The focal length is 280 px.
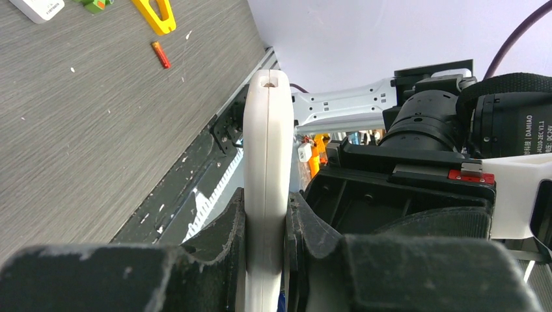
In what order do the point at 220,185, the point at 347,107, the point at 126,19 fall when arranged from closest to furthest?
the point at 126,19 < the point at 347,107 < the point at 220,185

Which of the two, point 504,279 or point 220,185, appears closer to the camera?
point 504,279

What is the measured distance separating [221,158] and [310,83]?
44.2 cm

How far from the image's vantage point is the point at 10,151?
27.8 centimetres

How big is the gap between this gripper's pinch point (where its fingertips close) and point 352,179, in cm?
5.8

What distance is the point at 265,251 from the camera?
0.364 feet

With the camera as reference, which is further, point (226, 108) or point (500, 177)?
point (226, 108)

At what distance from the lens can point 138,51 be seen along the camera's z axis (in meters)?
0.419

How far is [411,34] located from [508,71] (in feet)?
0.848

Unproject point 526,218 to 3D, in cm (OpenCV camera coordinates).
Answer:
(13.8, 3.4, 15.4)

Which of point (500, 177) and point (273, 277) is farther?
point (500, 177)

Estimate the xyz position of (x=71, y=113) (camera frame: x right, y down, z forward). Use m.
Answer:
(-0.242, -0.051, 0.330)

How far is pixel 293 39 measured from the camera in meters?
0.807

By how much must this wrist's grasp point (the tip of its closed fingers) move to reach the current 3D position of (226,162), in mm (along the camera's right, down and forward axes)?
(-102, -7, 454)

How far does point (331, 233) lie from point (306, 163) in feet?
3.199

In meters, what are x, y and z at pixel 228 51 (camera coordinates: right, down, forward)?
(-0.108, -0.239, 0.633)

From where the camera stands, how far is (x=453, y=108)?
0.736ft

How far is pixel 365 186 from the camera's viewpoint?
17.1 cm

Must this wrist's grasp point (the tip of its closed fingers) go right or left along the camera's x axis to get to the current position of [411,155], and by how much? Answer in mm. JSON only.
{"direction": "right", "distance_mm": 84}

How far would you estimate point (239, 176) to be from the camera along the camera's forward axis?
65.2 cm

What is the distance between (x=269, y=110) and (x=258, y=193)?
3.0 centimetres

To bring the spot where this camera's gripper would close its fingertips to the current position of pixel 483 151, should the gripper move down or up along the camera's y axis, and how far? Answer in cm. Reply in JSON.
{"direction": "up", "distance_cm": 2.2}

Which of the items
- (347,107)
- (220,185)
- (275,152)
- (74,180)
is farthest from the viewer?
(220,185)

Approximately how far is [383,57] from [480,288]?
0.838 meters

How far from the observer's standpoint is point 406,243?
35mm

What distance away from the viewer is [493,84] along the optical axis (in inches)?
8.11

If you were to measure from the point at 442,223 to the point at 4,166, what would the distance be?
0.376 m
